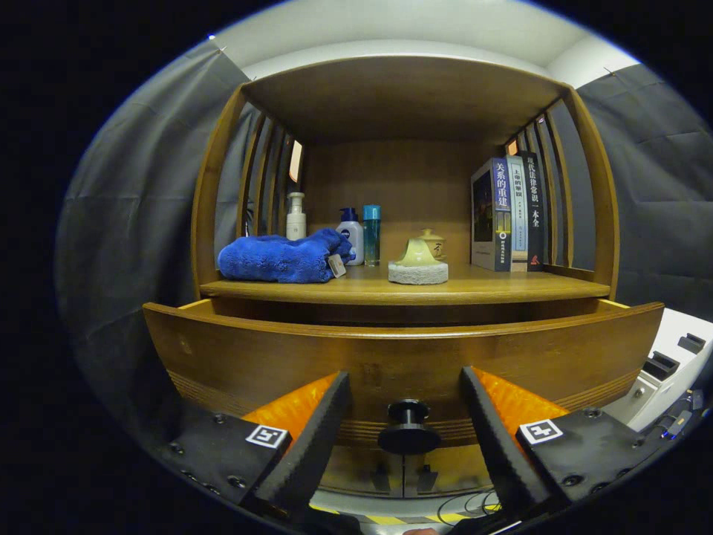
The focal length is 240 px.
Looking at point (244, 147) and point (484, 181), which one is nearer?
point (484, 181)

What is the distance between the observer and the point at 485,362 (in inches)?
4.98

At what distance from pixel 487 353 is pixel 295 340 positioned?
0.407ft

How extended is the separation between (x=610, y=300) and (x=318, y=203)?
660 millimetres

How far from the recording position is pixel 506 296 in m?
0.215

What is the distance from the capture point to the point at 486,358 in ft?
0.414

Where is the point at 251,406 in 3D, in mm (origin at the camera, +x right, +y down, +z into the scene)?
(-100, 132, 164)

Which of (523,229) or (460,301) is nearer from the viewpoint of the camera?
(460,301)

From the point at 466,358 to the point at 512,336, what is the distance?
0.034 m

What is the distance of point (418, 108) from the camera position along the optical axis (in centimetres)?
39.5

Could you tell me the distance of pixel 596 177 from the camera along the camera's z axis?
181 millimetres

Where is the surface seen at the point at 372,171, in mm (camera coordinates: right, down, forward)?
(31, -288, 593)

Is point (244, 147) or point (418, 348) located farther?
point (244, 147)

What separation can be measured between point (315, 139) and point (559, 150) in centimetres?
57.9

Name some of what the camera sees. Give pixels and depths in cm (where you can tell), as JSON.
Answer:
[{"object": "slim teal bottle", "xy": [371, 234], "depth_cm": 52.3}, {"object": "drawer", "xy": [399, 357], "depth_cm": 13.7}, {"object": "white pump bottle", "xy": [295, 217], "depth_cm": 53.7}, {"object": "small lidded cup", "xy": [432, 242]}, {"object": "wooden cabinet", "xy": [593, 193]}, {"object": "folded blue towel", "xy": [282, 258], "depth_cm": 29.9}]

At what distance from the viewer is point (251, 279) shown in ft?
1.052

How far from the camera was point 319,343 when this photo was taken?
14.7 cm

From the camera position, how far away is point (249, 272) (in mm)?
308
